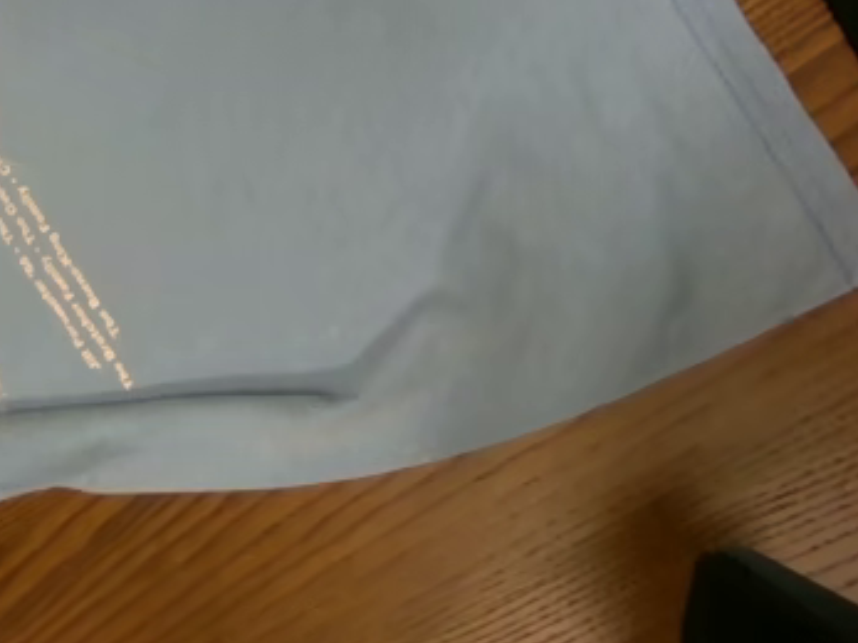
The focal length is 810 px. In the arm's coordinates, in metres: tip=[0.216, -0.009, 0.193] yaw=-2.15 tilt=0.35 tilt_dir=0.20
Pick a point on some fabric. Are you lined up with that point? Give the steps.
Fabric: pixel (129, 169)
Where the gripper would land: (457, 290)
Gap right in the picture: about -0.129 m
Gap up in the picture: about 0.041 m
Picture right, in the arm's axes = (cos(yaw), sin(yaw)) = (cos(-2.15), sin(-2.15)) = (-0.547, -0.837)
Picture up, in the arm's axes = (-sin(yaw), cos(yaw)) = (0.837, -0.547)
Move = gap right * picture right + gap up * picture up = -0.129 * (-0.547, -0.837) + 0.041 * (0.837, -0.547) = (0.105, 0.086) m
Target = tip + move = (0.216, -0.009) + (0.105, 0.086) = (0.321, 0.077) m
Distance to move = sqrt(0.105^2 + 0.086^2) = 0.136 m
Lined up (within 0.02 m)? 0.136 >= 0.02, so no
